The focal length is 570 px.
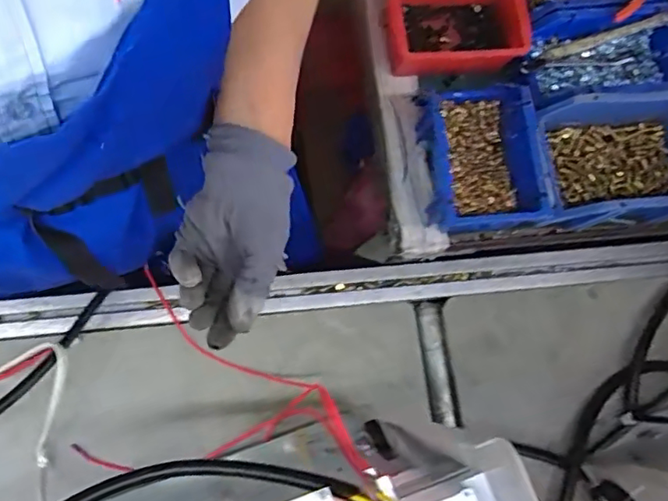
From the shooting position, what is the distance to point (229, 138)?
1.280ft

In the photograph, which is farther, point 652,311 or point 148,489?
point 652,311

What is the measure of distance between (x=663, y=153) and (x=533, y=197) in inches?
6.94

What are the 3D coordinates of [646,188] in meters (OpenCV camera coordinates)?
(0.324, -0.067, 0.675)

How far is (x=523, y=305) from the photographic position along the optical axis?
67.3 centimetres

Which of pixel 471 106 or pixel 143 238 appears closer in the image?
pixel 143 238

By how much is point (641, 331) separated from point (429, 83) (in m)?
0.355

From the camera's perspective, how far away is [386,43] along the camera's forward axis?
669 millimetres

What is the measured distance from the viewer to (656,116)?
659 mm

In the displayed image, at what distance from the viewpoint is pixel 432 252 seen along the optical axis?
25.41 inches

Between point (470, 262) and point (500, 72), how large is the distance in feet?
0.712

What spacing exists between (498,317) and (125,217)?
16.43 inches

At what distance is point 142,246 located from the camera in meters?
0.514

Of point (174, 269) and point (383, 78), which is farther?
point (383, 78)

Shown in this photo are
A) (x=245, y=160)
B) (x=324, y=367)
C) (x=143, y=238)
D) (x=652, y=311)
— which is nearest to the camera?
(x=245, y=160)

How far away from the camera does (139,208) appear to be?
18.31 inches

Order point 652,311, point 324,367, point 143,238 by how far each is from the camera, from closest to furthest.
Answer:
point 143,238
point 324,367
point 652,311

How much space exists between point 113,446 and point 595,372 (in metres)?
0.518

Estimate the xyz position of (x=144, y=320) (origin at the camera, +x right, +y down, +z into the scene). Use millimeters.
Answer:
(-203, 75, 583)

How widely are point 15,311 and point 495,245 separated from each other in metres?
0.532

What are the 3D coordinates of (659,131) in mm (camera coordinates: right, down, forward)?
(332, -126, 668)

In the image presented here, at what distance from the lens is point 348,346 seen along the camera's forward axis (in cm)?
62.4

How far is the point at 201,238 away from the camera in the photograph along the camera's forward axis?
1.359 feet
